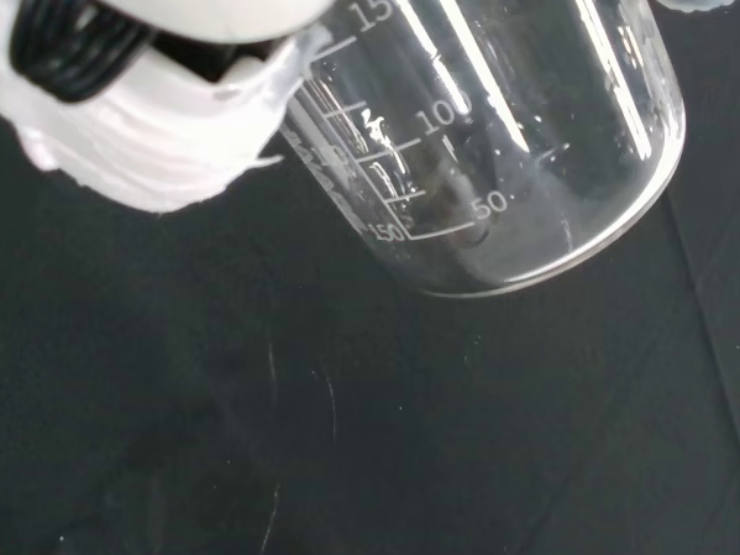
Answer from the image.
**Question:** Q: distance between pixel (x=340, y=542) and pixel (x=185, y=538)? Answer in mm.
**Answer:** 80

**Question:** How far back from the lens is pixel (x=185, y=538)? Answer in mm.
**Answer:** 282

**Question:** For pixel (x=306, y=436) and pixel (x=640, y=386), whose distance to the camera is larger?
**Answer:** pixel (x=640, y=386)

**Question:** Compare pixel (x=340, y=542) with pixel (x=132, y=534): which one is closer to the camera?
**Answer:** pixel (x=132, y=534)

**Question:** Need the camera-distance difference: pixel (x=609, y=378) minus pixel (x=261, y=247). Answer in mm.
**Answer:** 188

